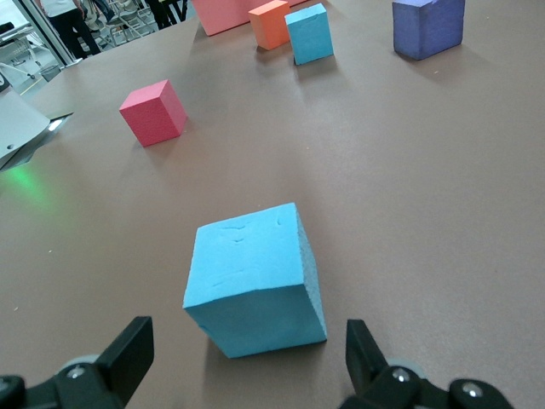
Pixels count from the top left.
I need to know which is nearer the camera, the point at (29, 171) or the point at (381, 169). The nearer to the camera, of the point at (29, 171) and the point at (381, 169), is the point at (381, 169).
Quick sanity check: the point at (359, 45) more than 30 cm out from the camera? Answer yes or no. yes
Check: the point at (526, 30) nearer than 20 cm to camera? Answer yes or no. no
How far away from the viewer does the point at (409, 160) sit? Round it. The distance between the lens and the point at (409, 160) is 29 cm.
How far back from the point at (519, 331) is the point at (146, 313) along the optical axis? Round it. The distance from the camera to the point at (146, 313) minus the distance to the point at (519, 331) comes out to 8 cm.
